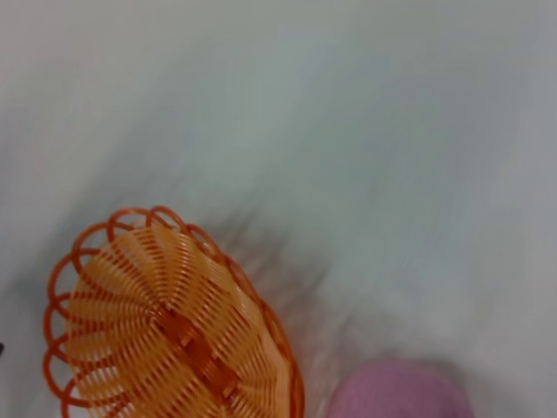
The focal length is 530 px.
pixel column 31, row 324 observed depth (mm) = 371
depth order pixel column 217, row 154 vs pixel column 406, row 349 - farther = pixel column 217, row 154
true distance pixel column 274, row 303 to pixel column 31, row 324 (mm) = 186
depth of pixel column 435, row 259 (mm) = 272
pixel column 298, row 386 distance from lens (mm) = 261
